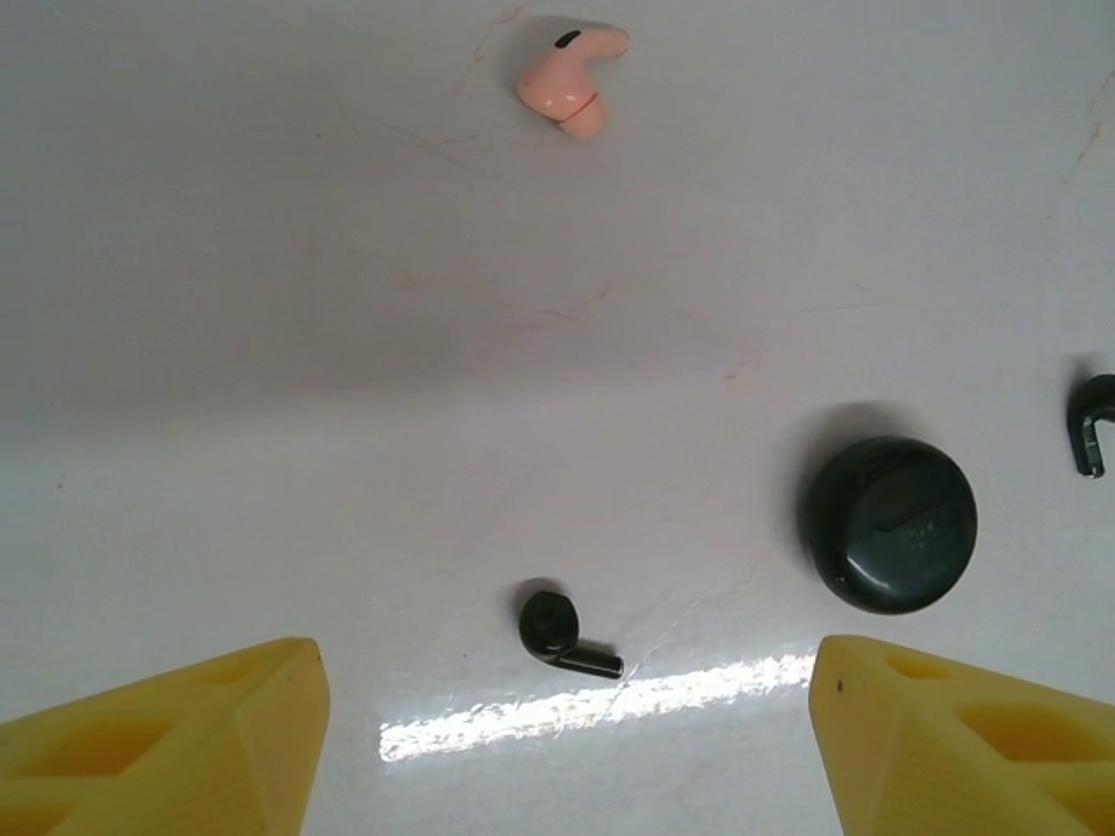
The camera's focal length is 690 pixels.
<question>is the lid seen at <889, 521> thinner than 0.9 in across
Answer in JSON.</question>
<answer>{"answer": false}</answer>
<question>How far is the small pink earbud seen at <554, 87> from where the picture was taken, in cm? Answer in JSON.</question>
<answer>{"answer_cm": 16}</answer>
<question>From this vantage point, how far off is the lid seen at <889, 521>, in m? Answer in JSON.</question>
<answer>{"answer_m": 0.18}</answer>
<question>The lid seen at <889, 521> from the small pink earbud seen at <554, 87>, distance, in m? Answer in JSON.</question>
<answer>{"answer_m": 0.14}</answer>
